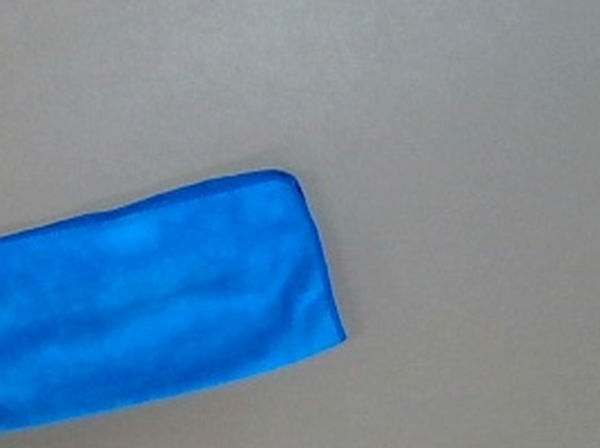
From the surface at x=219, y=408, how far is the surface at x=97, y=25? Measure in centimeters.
around 30.6 cm
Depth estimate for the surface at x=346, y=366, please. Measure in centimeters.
around 67.9 cm
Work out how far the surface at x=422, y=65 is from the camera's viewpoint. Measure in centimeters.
around 65.9 cm
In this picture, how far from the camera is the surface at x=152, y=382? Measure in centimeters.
around 65.3 cm
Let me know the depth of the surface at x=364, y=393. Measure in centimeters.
around 68.1 cm
